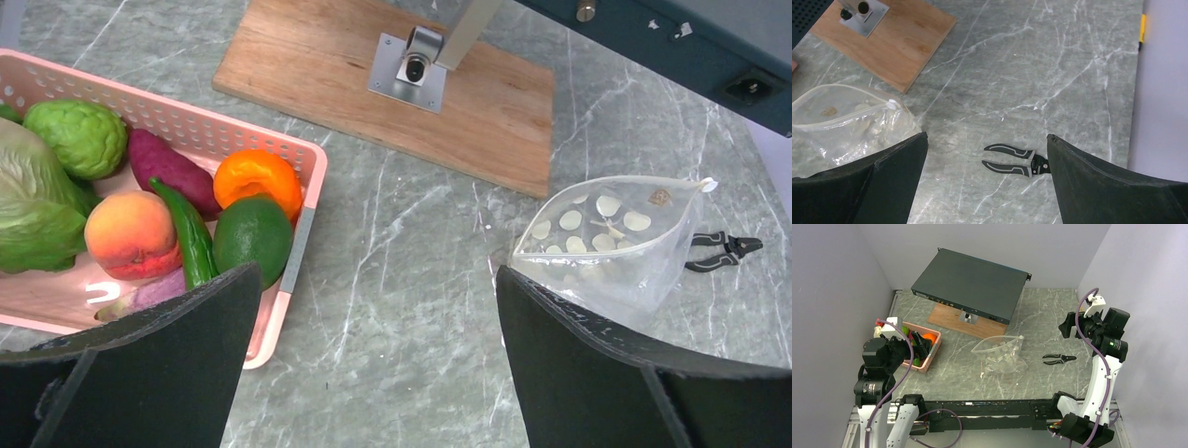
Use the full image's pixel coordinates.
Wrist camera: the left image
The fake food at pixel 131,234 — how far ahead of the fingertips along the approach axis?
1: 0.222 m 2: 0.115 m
2
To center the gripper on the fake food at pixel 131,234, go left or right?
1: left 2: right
1
